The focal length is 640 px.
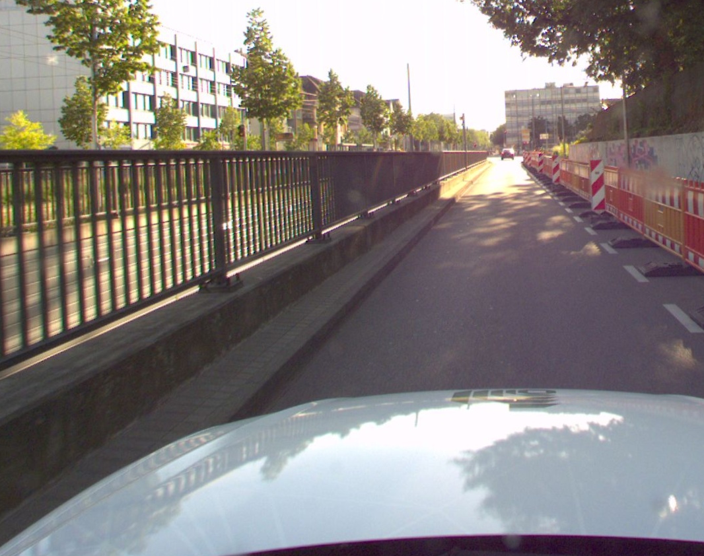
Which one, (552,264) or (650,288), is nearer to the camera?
(650,288)

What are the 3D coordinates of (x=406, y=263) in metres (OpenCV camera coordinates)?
(0.77, -0.19, 8.93)

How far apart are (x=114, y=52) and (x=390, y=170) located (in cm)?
724

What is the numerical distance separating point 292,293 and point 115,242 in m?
2.34

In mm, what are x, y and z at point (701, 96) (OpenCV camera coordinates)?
(11001, -5485, 17986)

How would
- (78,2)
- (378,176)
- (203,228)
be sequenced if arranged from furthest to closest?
(78,2)
(378,176)
(203,228)

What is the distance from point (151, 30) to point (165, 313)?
1160 cm

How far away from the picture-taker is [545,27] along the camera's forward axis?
93.3 ft

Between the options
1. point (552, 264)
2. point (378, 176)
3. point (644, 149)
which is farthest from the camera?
point (644, 149)

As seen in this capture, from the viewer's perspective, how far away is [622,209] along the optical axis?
35.8ft

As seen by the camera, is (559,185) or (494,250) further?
(559,185)

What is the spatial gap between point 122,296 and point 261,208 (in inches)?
80.3

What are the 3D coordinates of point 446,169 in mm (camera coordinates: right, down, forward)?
(3320, -3710, 22338)

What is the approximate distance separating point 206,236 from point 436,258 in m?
4.72

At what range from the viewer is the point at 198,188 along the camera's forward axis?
4.80 meters

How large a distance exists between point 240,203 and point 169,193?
1.05 meters

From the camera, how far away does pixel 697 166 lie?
47.0 feet

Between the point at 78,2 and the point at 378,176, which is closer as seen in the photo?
the point at 378,176

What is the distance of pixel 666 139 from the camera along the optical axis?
55.9 feet

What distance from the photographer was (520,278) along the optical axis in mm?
7329

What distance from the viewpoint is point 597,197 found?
40.1 ft

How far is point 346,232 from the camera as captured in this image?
8196 mm

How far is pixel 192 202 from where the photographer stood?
4.66m
